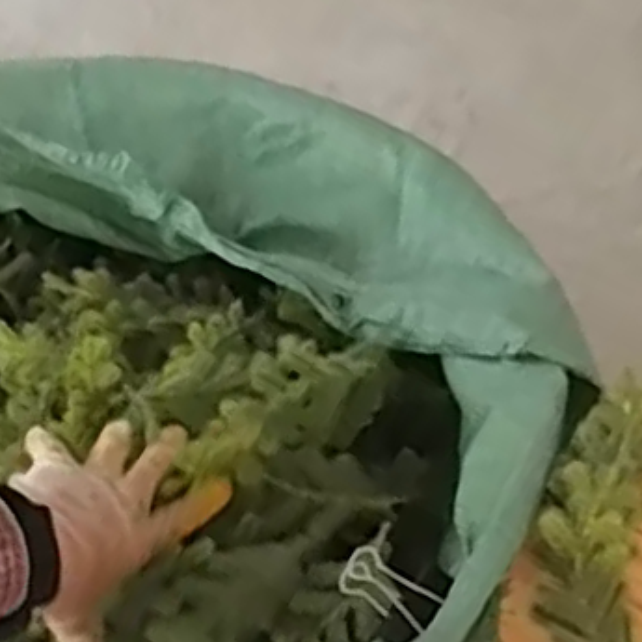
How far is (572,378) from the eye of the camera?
2.176ft

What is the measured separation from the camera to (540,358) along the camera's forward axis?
68.1 centimetres

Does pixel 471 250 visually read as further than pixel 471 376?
Yes

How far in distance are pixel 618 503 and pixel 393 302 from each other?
25.4 cm

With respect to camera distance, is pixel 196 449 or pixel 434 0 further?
pixel 434 0

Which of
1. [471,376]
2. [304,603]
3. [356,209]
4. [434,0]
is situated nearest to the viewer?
[304,603]

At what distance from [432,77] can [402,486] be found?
42.56 inches

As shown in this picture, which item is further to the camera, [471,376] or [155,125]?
[155,125]

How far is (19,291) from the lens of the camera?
0.86 meters

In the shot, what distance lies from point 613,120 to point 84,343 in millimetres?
1242

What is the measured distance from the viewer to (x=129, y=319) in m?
0.80

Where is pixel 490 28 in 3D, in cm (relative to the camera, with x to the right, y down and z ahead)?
(27.1, -47.0, 184.6)

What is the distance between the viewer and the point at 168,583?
623 millimetres

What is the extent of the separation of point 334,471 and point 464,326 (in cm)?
12.9

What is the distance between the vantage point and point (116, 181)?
2.784 ft

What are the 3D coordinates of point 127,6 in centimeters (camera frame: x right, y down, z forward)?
(-31.4, -50.8, 180.7)

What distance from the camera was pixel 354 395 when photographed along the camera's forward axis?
719 millimetres

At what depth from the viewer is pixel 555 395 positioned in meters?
0.64

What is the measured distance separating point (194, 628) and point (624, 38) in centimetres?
168.2

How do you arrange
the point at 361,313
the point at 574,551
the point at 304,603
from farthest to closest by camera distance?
the point at 361,313 → the point at 304,603 → the point at 574,551

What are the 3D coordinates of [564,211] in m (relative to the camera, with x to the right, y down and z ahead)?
(0.355, -0.159, 1.666)

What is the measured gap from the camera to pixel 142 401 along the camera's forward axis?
68.4cm

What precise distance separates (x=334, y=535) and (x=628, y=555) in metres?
0.18
